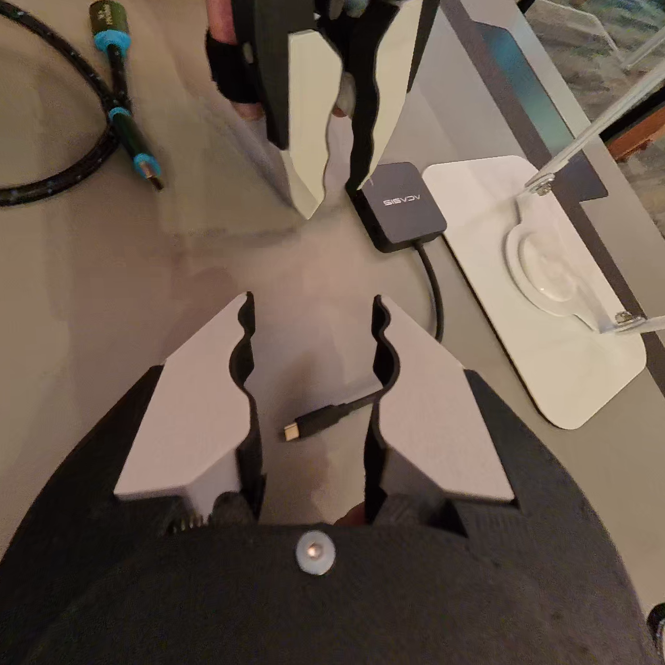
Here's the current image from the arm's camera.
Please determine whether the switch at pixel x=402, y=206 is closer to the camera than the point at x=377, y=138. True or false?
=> false
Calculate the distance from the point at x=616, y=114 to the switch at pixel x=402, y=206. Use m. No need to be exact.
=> around 0.15 meters
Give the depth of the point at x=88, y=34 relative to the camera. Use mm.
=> around 181 millimeters
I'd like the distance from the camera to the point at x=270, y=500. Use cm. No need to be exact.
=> around 15 centimeters
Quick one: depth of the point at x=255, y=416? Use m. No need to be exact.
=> around 0.08 meters
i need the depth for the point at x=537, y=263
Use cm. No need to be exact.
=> around 27 centimeters
